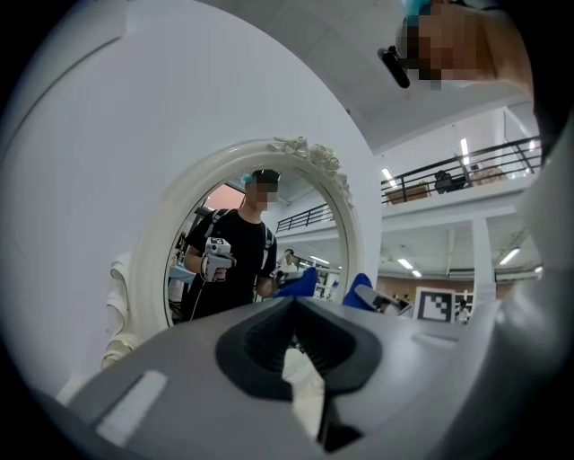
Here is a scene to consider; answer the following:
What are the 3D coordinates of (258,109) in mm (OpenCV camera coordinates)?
(-83, -318, 281)

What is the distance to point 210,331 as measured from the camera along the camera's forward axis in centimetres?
5.2

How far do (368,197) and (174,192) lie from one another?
681mm

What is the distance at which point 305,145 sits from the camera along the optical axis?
30.5cm

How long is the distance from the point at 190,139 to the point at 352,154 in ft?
2.00

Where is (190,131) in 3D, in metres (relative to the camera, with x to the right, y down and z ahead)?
(-0.192, -0.190, 0.191)

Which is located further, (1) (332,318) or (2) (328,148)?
(2) (328,148)

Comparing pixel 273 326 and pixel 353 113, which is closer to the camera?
pixel 273 326

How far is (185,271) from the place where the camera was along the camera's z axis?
64.63 inches

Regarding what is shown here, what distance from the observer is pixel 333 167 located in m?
0.35

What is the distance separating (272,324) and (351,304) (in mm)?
236

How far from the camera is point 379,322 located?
58mm

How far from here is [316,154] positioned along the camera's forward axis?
32.5 centimetres

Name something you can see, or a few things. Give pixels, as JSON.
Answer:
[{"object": "vanity mirror", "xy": [238, 261]}]

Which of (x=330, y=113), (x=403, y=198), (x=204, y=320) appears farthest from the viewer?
(x=403, y=198)

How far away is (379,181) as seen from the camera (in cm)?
73.7

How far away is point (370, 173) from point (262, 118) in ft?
2.09

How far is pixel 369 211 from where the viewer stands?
0.56 meters
